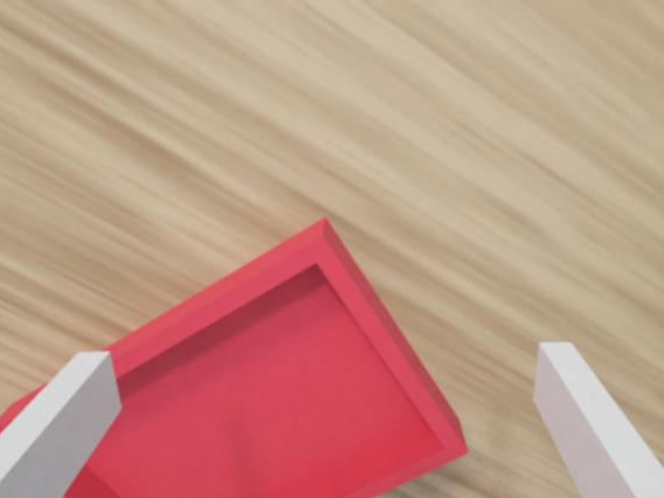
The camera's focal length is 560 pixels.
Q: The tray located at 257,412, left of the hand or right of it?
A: left
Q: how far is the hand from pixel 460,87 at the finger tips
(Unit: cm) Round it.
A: 12 cm
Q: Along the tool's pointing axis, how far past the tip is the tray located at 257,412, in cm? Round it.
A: 10 cm
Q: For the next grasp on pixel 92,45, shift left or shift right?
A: left
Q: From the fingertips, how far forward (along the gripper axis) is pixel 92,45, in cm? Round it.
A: 9 cm
